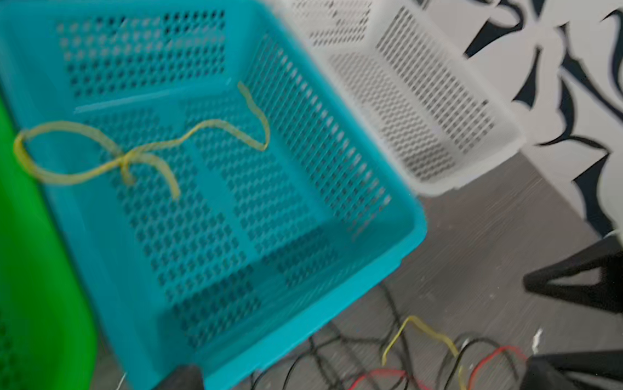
pixel [1, 311] camera distance = 30.5 centimeters
direct distance pixel [148, 236]–pixel [307, 183] = 17.4 centimeters
nearer to lens (pixel [18, 117] / pixel [148, 236]) = Pixel [18, 117]
